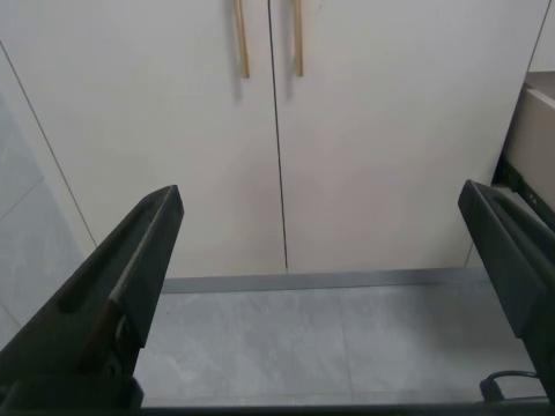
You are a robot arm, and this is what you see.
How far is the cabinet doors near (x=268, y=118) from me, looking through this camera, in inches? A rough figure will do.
The depth is 24 in.
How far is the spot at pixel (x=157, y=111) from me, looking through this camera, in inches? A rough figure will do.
The depth is 24 in.
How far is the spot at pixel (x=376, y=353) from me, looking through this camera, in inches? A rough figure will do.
The depth is 32 in.
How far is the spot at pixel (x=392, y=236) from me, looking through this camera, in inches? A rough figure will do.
The depth is 30 in.
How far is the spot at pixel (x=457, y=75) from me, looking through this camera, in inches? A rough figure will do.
The depth is 23 in.
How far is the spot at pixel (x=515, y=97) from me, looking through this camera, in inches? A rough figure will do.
The depth is 23 in.
